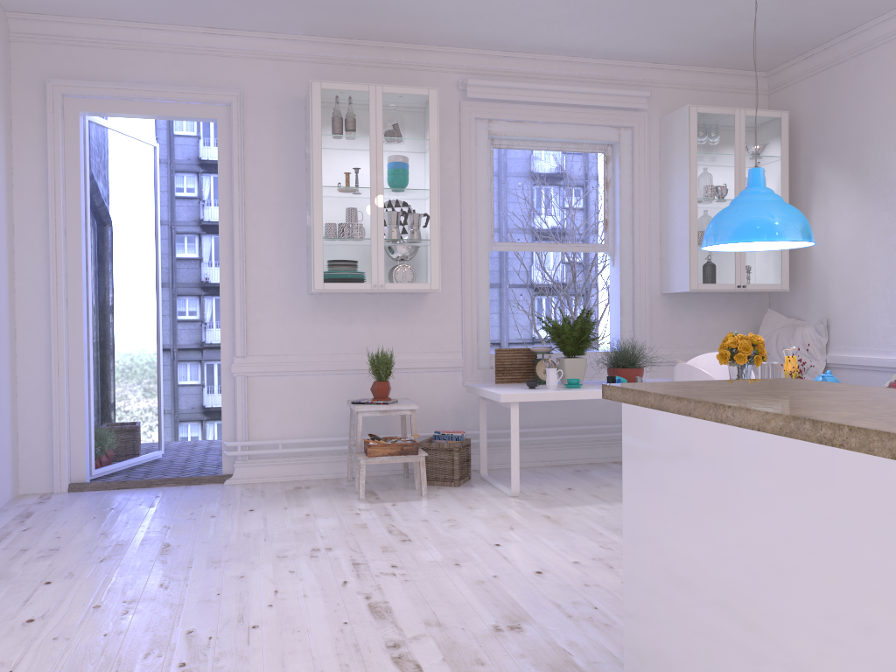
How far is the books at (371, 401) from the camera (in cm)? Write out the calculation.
Endpoints: (350, 402), (398, 401)
True size ≈ 29.8 cm
Size in pixels = √((398 − 350)² + (402 − 401)²) = 48 px
Focal length ≈ 780 px
Depth = focal length × true size ÷ size in pixels = 780 × 29.8 ÷ 48 = 484.2 cm
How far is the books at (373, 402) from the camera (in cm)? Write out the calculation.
Endpoints: (350, 402), (398, 402)
True size ≈ 30.0 cm
Size in pixels = 398 − 350 = 48 px
Depth = focal length × true size ÷ size in pixels = 780 × 30.0 ÷ 48 = 487.5 cm
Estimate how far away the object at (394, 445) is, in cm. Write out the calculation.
Endpoints: (364, 445), (418, 445)
True size ≈ 32.7 cm
Size in pixels = 418 − 364 = 54 px
Depth = focal length × true size ÷ size in pixels = 780 × 32.7 ÷ 54 = 472.3 cm
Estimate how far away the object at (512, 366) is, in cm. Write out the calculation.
Endpoints: (494, 366), (535, 366)
True size ≈ 27.2 cm
Size in pixels = 535 − 494 = 41 px
Depth = focal length × true size ÷ size in pixels = 780 × 27.2 ÷ 41 = 517.5 cm
